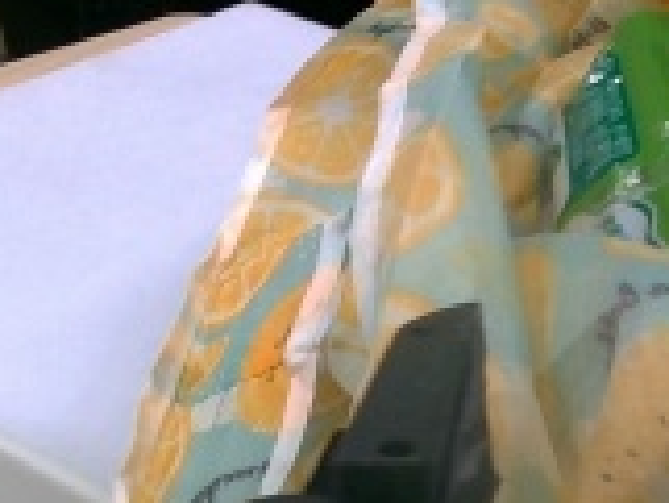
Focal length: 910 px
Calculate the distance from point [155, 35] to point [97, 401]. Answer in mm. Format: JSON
{"estimate_mm": 315}

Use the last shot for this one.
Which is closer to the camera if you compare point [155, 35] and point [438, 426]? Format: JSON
{"estimate": "point [438, 426]"}

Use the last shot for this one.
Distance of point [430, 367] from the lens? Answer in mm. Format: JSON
{"estimate_mm": 88}

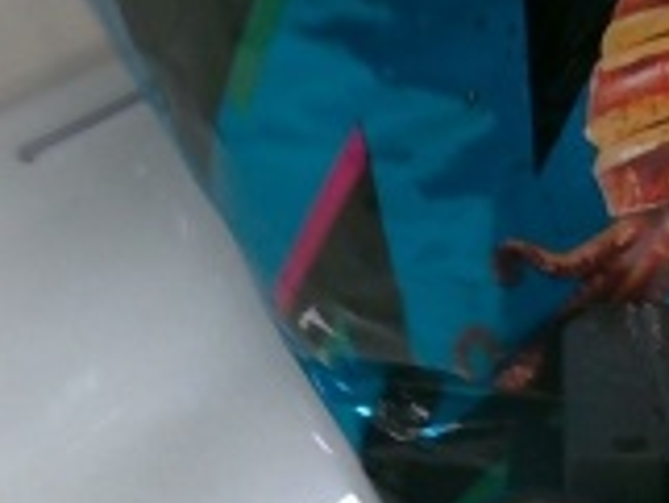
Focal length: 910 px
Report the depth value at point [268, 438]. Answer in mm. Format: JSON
{"estimate_mm": 130}

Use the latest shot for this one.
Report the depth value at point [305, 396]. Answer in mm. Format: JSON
{"estimate_mm": 133}

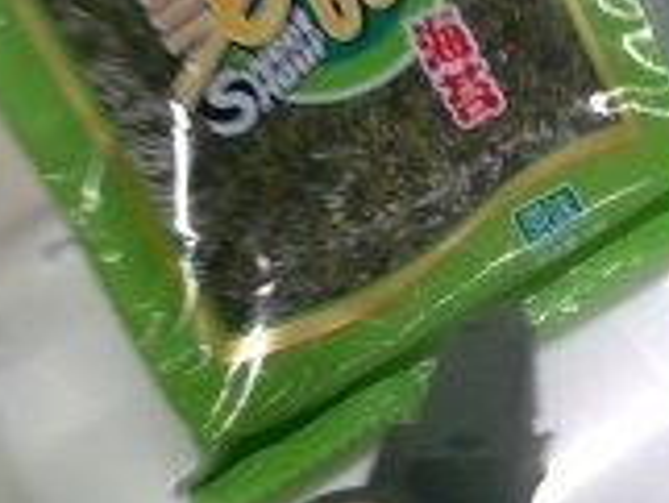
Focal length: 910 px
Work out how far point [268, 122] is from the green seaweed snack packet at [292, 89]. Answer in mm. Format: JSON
{"estimate_mm": 7}

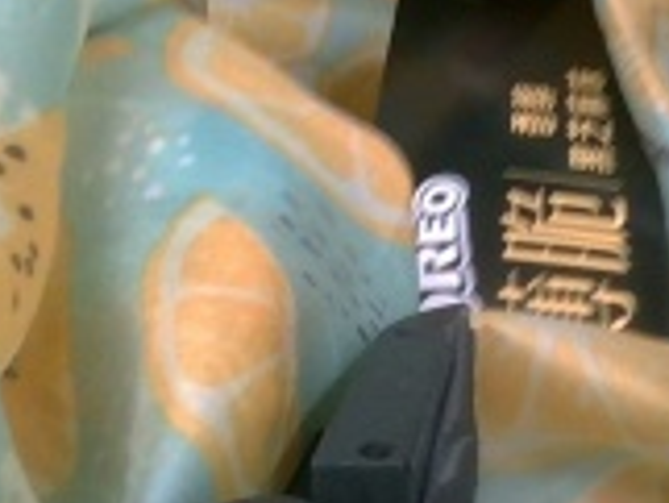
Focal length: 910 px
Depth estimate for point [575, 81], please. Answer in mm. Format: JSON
{"estimate_mm": 171}

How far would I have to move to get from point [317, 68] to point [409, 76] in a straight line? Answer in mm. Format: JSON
{"estimate_mm": 21}

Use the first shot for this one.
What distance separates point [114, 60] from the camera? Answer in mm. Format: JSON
{"estimate_mm": 542}

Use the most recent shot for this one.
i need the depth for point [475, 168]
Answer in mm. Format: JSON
{"estimate_mm": 158}

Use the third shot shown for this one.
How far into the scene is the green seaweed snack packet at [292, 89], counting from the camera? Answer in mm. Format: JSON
{"estimate_mm": 155}

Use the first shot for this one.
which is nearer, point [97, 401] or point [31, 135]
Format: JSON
{"estimate": "point [97, 401]"}

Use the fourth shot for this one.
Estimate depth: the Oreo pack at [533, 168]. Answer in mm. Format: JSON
{"estimate_mm": 157}

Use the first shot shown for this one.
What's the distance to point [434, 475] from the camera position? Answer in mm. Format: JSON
{"estimate_mm": 72}

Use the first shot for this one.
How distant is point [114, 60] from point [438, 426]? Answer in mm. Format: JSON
{"estimate_mm": 496}

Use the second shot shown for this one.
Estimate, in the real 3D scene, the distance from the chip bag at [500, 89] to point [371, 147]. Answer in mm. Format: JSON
{"estimate_mm": 14}

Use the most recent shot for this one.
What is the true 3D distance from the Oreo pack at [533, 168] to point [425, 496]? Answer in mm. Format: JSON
{"estimate_mm": 93}

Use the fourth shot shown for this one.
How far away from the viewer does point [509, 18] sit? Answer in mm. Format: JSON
{"estimate_mm": 184}

